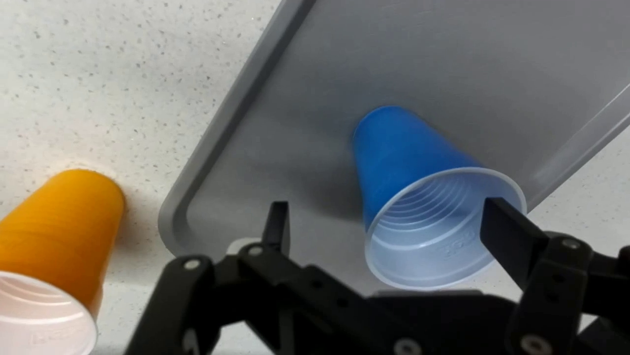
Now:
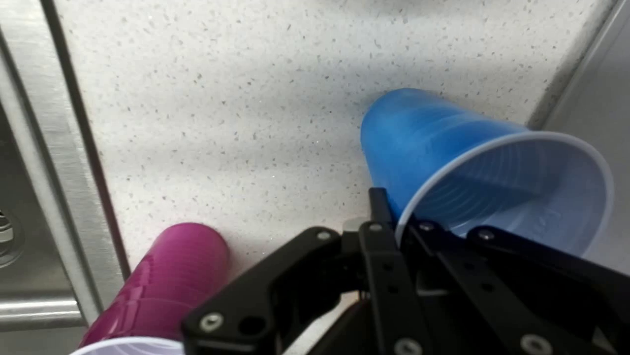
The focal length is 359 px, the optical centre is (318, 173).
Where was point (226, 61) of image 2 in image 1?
out of view
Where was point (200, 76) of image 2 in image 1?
out of view
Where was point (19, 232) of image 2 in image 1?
out of view
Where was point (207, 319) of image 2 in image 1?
on the gripper
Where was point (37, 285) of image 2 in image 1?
out of view
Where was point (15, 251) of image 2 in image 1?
out of view
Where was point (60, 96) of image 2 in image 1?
out of view
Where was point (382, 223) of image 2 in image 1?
on the gripper
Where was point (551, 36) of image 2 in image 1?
out of view
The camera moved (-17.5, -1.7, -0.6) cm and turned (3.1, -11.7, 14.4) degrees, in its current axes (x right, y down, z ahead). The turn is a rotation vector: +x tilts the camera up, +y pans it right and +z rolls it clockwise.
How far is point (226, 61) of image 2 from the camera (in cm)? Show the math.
Same point in image 1: out of view, so can't triangulate
Estimated depth: about 22.7 cm
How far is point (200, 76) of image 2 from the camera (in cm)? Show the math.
Same point in image 1: out of view, so can't triangulate
Estimated depth: about 22.9 cm
